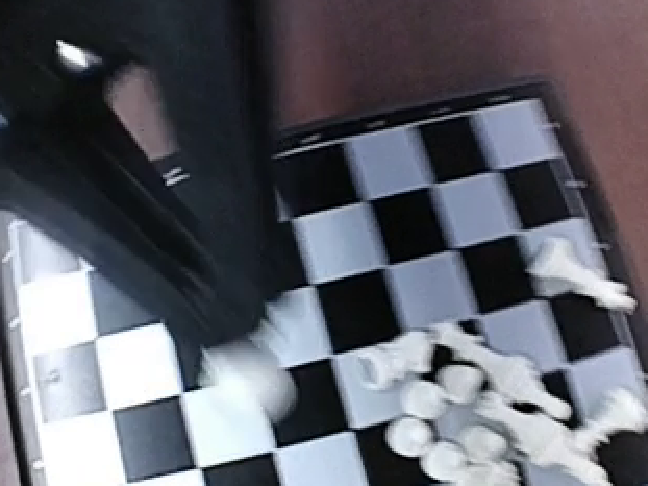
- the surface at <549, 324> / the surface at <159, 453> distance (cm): 17
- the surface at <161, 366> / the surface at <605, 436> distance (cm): 19
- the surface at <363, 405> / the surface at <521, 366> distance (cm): 7
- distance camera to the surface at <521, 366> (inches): 11
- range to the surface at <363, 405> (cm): 28
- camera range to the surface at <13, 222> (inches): 12
